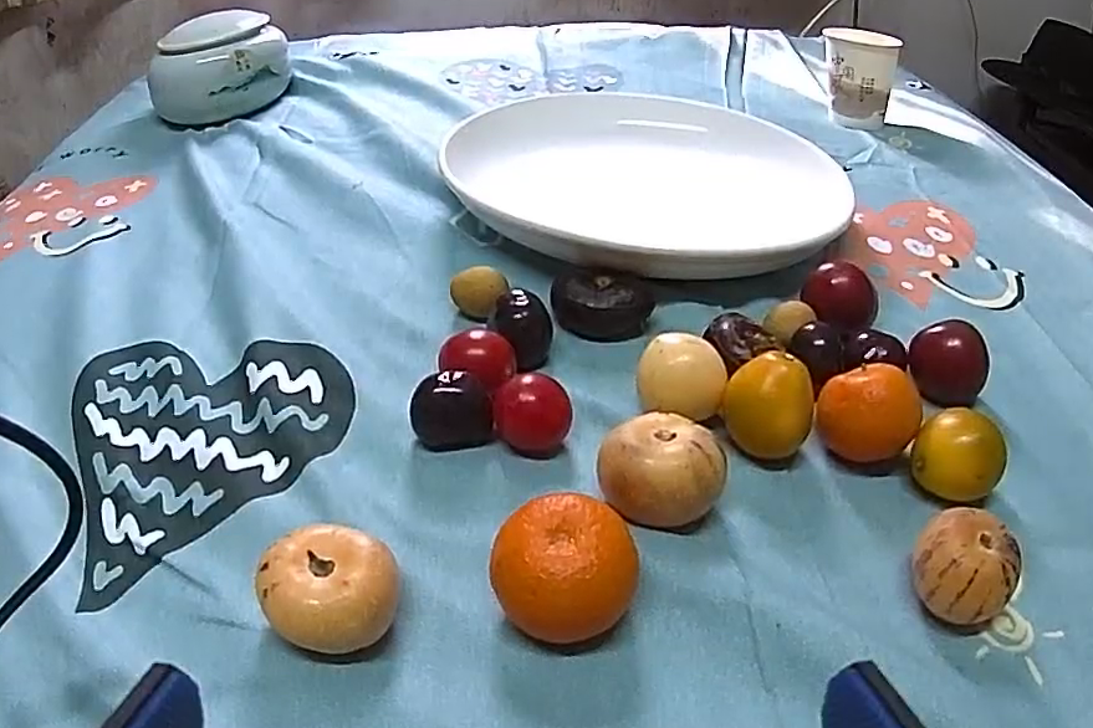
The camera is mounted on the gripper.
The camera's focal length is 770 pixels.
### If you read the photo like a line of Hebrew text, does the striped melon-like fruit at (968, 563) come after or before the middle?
Before.

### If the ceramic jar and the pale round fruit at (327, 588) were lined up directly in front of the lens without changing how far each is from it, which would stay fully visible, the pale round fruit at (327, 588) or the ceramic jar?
The pale round fruit.

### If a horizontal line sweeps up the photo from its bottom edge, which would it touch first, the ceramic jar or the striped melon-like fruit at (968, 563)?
The striped melon-like fruit.

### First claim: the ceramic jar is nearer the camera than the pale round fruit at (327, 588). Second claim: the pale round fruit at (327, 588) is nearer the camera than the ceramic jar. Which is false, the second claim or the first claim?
The first claim.

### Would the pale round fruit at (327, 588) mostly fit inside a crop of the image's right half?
No.

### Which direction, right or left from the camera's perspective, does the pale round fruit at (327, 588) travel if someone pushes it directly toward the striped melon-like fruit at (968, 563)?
Right.

